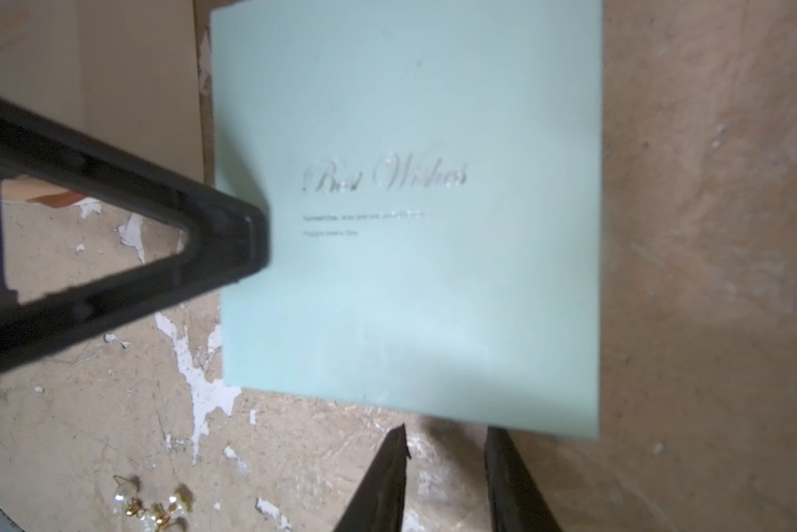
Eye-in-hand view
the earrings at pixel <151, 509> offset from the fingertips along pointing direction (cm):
2.2
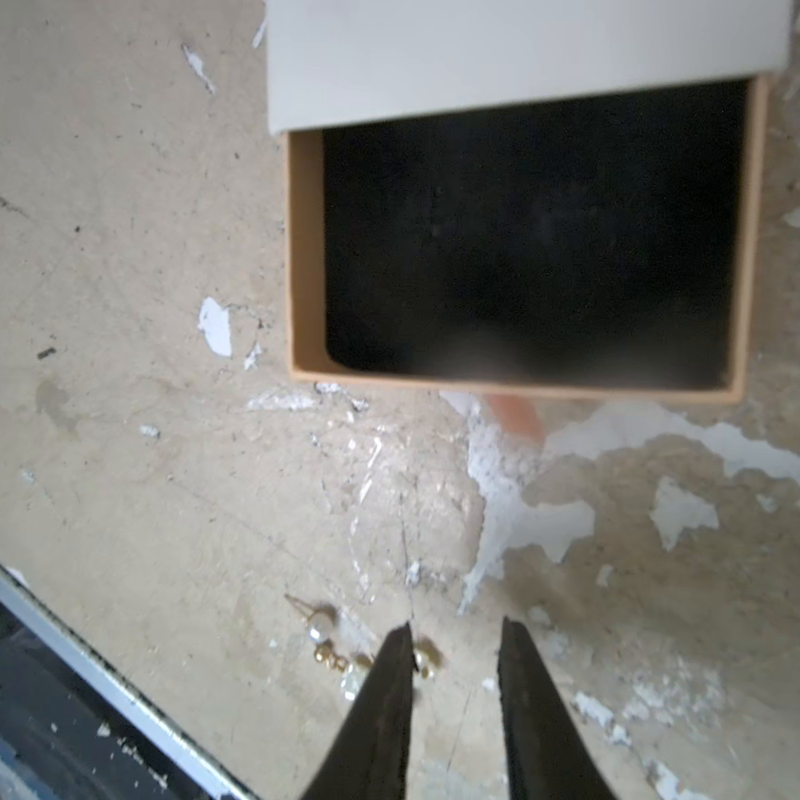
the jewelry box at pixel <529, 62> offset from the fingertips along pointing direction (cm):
3.0
